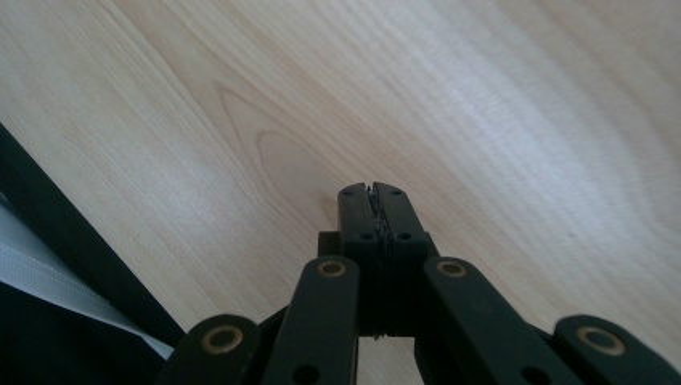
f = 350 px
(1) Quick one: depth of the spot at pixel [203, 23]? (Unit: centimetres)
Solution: Its depth is about 16 centimetres.
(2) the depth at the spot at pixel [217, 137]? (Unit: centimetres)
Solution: Close to 17 centimetres.
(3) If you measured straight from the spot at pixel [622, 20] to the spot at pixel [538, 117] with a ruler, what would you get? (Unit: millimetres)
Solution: That's roughly 48 millimetres.
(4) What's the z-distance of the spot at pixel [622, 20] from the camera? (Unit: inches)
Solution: I'd say 5 inches.
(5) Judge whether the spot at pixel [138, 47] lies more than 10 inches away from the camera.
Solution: no
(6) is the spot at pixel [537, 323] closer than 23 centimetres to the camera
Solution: yes
